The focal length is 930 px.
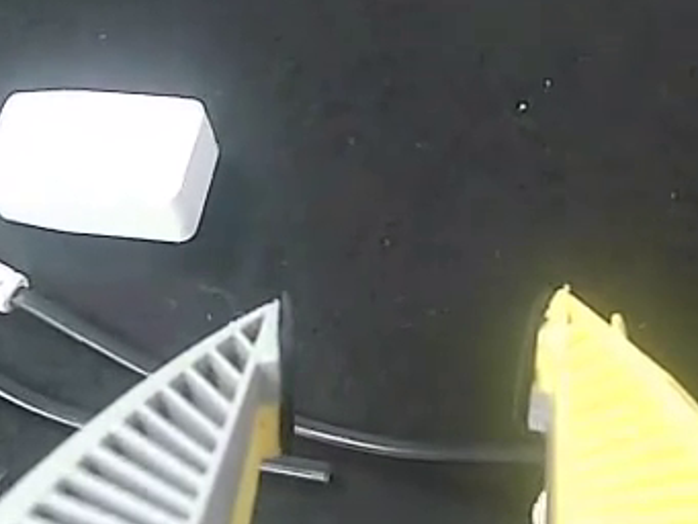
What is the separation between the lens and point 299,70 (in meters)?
0.25

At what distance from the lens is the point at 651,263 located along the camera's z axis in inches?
8.64

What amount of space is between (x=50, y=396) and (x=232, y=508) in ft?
0.38

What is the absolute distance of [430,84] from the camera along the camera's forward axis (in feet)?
0.80

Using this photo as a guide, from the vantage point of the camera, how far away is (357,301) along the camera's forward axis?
21.5 centimetres

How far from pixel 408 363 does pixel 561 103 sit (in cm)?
8.4

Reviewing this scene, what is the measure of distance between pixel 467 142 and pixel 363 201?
0.106ft

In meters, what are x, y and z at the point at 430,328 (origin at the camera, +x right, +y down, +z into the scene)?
(0.019, 0.015, 0.212)

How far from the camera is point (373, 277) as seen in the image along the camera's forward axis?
218 millimetres

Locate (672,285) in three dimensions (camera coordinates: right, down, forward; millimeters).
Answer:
(76, 6, 217)

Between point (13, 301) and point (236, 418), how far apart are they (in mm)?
124

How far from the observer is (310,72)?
9.72 inches

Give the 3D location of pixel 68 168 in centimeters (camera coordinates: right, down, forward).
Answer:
(-6.2, -2.1, 20.9)

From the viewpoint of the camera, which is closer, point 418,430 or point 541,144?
point 418,430

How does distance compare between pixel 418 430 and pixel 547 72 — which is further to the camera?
pixel 547 72

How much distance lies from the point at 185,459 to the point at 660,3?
21.4 cm

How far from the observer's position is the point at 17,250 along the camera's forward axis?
22.0 centimetres

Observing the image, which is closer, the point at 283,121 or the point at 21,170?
the point at 21,170

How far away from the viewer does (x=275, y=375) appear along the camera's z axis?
11.2cm

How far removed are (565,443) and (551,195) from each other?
138 millimetres

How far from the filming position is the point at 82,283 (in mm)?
217
